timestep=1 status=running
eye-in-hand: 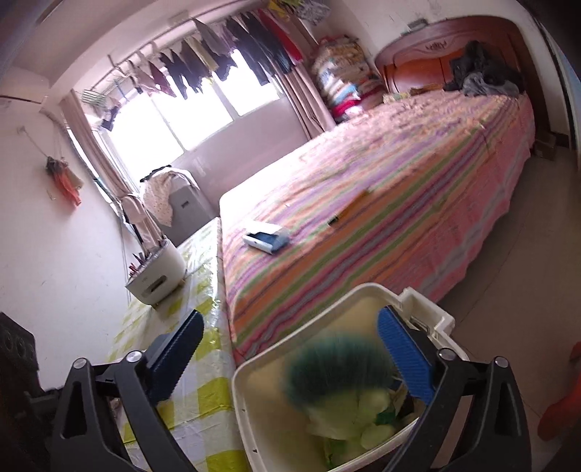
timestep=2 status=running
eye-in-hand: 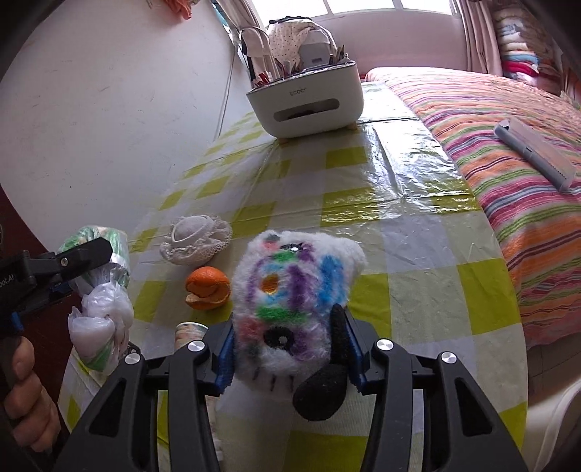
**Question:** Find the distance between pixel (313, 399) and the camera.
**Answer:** 6.9 cm

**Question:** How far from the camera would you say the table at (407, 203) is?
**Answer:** 18.9 cm

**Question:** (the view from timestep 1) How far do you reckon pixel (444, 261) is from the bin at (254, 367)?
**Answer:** 50.5 cm

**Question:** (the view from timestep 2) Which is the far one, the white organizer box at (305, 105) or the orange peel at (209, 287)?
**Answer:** The white organizer box

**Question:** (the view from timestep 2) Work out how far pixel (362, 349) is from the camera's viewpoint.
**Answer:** 7.5 cm

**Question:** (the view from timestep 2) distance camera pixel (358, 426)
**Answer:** 9.1 cm

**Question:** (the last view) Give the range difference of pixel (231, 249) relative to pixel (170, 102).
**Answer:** -43.9 cm

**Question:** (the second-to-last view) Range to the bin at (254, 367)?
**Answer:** 24.0 cm

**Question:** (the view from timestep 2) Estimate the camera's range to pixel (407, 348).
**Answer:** 11.2 cm

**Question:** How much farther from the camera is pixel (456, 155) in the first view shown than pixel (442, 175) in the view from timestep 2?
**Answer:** 22.4 cm

